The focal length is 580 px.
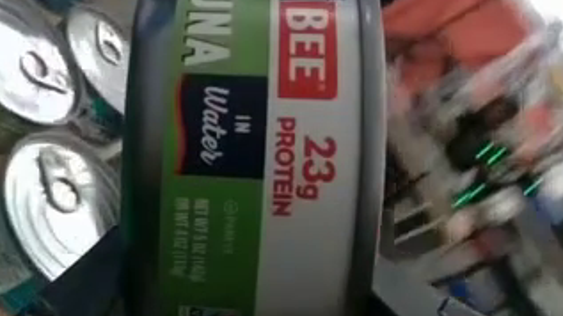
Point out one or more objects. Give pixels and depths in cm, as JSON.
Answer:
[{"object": "green-labelled tuna can", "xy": [254, 153], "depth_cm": 7.6}]

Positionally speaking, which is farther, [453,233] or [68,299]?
[453,233]

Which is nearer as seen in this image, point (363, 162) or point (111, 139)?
point (363, 162)

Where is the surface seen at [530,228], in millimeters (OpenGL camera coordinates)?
(1196, -344, -3082)

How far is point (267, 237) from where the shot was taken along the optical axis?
77mm

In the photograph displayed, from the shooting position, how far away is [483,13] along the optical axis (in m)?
4.129

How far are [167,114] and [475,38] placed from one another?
170.30 inches

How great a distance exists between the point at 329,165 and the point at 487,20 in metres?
4.342

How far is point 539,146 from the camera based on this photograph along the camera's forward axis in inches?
149.52

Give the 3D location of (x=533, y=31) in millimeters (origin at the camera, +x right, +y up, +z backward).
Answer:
(1568, 805, -3981)

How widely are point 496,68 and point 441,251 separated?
1.710 meters

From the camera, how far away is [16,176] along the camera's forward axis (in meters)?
0.228

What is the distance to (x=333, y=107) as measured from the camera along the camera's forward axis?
7.8cm

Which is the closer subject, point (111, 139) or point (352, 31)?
point (352, 31)

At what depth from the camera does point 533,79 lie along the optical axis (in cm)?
393.4

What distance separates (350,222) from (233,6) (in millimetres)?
34

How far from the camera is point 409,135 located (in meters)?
3.036

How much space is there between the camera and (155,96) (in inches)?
3.01
